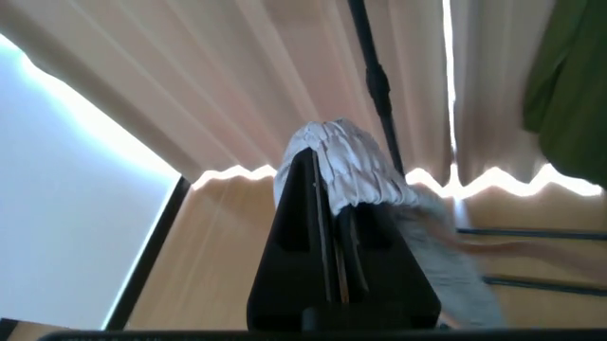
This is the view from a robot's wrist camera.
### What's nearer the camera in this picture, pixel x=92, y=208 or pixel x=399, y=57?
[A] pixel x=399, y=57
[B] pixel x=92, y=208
A

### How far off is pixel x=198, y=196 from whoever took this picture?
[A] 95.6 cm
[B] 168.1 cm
B

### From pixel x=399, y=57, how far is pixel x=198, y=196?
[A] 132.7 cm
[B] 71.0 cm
A

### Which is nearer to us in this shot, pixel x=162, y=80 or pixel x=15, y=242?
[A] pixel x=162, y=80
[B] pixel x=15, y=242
A

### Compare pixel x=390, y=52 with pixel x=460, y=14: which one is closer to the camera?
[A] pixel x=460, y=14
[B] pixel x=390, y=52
A

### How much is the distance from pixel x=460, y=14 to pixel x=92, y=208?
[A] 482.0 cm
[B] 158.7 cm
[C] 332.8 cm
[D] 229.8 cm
B

